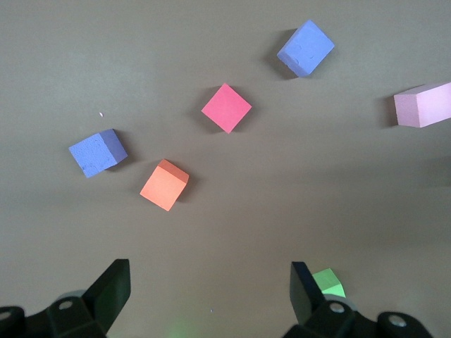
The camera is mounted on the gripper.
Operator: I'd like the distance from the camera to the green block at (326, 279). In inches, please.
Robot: 23 inches
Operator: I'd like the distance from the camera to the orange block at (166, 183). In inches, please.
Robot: 19 inches
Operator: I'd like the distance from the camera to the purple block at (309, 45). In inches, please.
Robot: 17 inches
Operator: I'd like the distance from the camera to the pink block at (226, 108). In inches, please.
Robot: 18 inches
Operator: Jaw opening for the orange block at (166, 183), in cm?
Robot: 6 centimetres
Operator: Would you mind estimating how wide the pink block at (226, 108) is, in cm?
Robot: 6 centimetres
